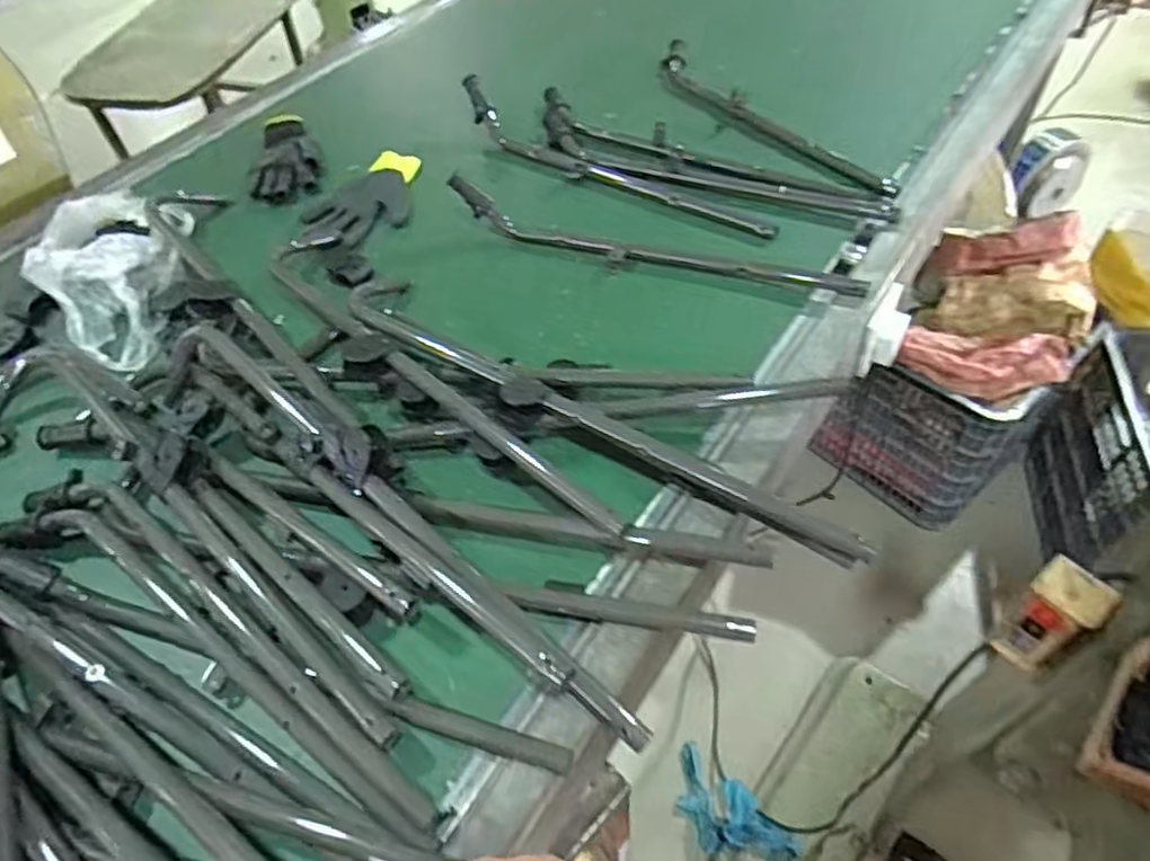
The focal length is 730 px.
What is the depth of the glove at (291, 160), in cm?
113.7
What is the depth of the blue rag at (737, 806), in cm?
122.9
